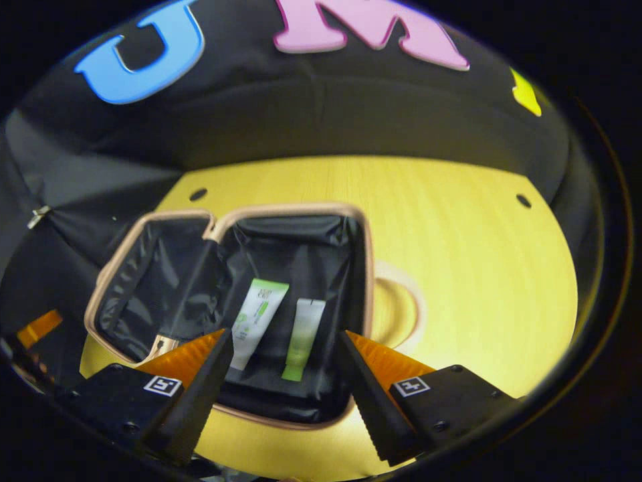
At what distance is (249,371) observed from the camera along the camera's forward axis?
211 mm

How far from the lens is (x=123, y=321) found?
0.694 feet

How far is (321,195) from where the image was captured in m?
0.434

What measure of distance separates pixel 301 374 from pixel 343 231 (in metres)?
0.225

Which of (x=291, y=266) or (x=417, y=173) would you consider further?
(x=417, y=173)

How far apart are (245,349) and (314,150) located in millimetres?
474

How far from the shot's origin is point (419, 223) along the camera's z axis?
0.367 m

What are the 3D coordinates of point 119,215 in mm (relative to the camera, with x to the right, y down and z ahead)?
(-622, -100, 449)

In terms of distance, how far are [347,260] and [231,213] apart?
0.648ft

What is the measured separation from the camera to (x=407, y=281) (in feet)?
0.837

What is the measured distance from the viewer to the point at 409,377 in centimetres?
8.0

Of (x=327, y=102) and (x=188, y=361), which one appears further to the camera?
(x=327, y=102)

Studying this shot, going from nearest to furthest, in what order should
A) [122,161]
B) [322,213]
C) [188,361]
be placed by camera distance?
[188,361], [322,213], [122,161]

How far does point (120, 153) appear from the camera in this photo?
0.330 metres

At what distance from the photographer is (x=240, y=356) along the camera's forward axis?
0.723 ft

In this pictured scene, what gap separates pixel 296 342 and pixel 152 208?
2.053ft

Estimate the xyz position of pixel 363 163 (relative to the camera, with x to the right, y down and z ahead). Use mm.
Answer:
(113, -218, 500)

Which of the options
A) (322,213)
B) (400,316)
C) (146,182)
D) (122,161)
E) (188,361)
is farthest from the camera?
(146,182)

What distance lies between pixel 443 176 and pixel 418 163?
0.251 ft

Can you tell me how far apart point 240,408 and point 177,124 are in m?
0.588

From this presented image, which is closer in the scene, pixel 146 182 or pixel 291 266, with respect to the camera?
pixel 291 266

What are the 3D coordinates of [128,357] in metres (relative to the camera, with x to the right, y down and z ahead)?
(-0.275, 0.202, 0.174)

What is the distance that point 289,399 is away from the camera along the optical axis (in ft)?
0.585
